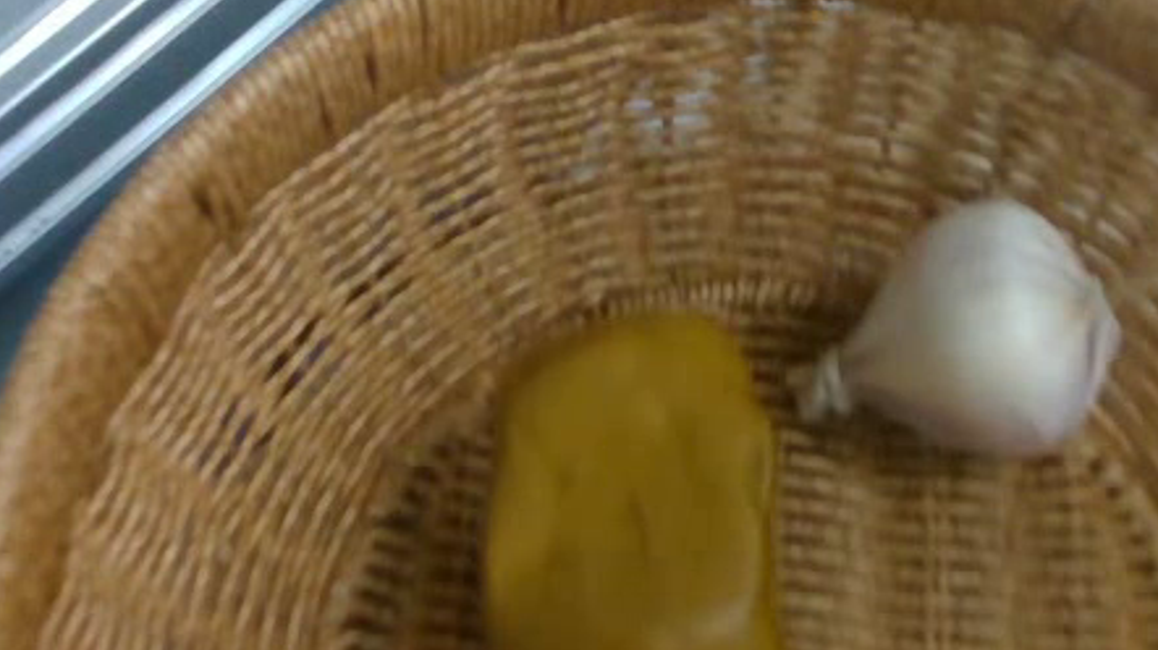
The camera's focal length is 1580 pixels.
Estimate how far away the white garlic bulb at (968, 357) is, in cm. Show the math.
Real span ≈ 4.5 cm
Endpoints: (886, 283), (1061, 441)
Apparent span = √((1061 - 886)² + (441 - 283)²) = 236 px
Distance = focal length × real span / apparent span = 1580 × 4.5 / 236 = 30.1 cm
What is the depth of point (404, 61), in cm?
29.7
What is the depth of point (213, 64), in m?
0.48
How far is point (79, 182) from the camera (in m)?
0.47
